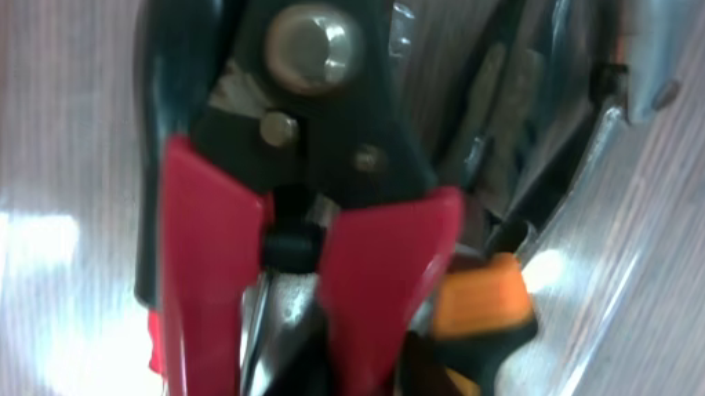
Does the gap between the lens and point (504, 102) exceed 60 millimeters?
yes
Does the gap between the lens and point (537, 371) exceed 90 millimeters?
yes
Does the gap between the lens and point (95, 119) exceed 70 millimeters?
yes
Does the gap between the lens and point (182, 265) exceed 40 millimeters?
yes
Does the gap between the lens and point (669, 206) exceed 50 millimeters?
yes
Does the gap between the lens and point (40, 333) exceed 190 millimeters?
no
